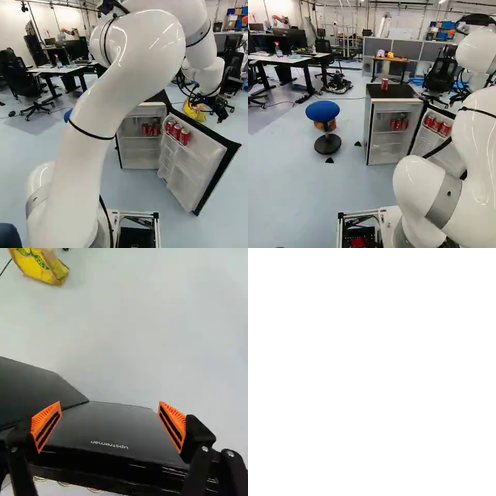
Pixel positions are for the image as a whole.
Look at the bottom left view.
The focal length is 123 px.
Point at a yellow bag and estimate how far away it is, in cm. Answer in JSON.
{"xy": [39, 265], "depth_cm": 100.9}
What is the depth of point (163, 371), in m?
0.951
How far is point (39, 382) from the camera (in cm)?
59.2
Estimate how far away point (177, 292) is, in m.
1.014
